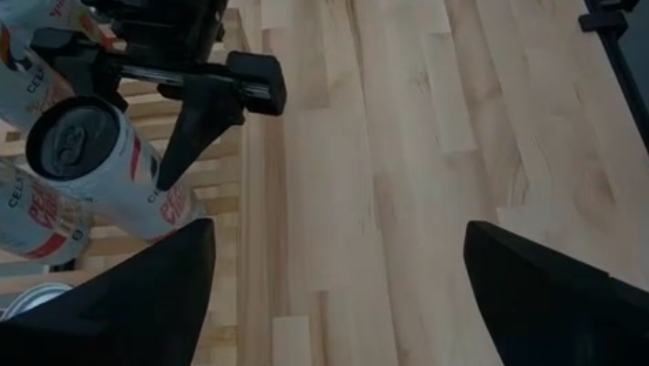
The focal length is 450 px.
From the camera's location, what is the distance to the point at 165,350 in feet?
0.248

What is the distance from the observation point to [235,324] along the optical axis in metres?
0.340

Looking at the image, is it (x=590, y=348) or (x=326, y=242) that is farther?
(x=326, y=242)

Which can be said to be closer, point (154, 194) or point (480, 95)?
point (154, 194)

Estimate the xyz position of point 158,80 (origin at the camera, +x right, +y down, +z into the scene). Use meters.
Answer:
(-0.113, -0.070, 0.297)

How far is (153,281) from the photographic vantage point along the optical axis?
0.071 m

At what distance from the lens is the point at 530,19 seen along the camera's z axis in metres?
0.634

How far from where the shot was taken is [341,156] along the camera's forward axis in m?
0.573

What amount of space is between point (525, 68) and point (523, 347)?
59.6 cm

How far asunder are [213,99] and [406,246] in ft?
1.048

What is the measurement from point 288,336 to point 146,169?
0.297 m

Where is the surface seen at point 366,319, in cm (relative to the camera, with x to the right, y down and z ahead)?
(4.6, 15.0, 49.6)

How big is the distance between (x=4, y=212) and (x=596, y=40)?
702 millimetres

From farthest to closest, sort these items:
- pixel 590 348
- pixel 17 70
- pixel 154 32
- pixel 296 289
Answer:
pixel 296 289
pixel 17 70
pixel 154 32
pixel 590 348

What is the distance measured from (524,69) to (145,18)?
1.677 feet

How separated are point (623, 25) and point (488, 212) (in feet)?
1.113

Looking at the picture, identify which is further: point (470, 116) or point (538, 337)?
point (470, 116)

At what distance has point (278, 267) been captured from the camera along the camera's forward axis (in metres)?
0.523

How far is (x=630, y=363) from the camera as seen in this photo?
0.064 metres

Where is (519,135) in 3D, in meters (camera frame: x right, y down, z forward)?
(0.246, -0.060, 0.568)

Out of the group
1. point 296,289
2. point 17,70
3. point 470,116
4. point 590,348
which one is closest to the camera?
point 590,348

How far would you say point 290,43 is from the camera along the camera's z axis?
64.9 cm

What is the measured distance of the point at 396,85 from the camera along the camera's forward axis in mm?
608
